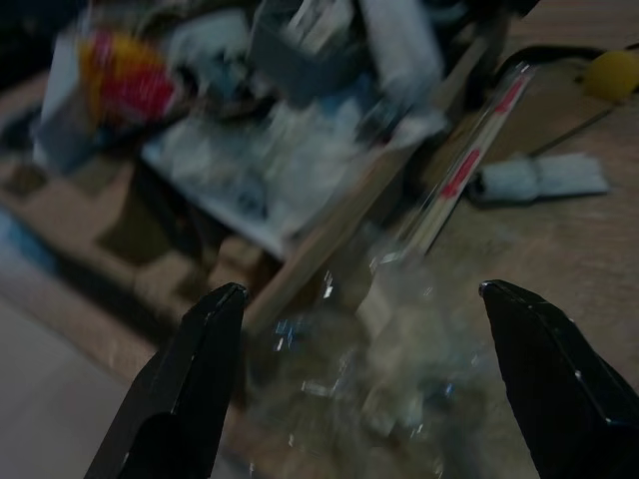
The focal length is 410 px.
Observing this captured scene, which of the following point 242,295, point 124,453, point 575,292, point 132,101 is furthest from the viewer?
point 132,101

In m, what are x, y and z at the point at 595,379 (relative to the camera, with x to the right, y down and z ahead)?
(0.045, 0.024, 0.067)

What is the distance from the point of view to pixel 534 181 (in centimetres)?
21.0

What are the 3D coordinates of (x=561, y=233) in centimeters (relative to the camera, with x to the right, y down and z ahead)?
(12.0, -0.2, 20.3)

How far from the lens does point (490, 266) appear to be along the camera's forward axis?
0.194 meters

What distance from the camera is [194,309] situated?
0.086 metres

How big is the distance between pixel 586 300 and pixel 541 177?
69 mm

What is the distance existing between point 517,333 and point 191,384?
69mm

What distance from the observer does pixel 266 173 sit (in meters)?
0.193

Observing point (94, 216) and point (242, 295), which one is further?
point (94, 216)

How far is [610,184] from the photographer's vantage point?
215 millimetres

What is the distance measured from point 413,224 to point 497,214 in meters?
0.045

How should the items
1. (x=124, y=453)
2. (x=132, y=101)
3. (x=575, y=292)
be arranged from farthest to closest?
(x=132, y=101)
(x=575, y=292)
(x=124, y=453)

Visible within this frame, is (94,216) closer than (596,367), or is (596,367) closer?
(596,367)

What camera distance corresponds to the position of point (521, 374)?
8.7cm

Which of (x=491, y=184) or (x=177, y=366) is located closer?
(x=177, y=366)

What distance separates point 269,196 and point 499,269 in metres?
0.114

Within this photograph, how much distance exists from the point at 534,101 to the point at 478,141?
0.059 m

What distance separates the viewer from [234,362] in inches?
3.73

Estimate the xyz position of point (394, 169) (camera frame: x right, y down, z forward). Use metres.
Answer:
(0.035, -0.033, 0.196)

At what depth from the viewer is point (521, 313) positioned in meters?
0.088

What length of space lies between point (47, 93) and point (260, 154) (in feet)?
0.452

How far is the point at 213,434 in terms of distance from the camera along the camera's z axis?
0.254ft
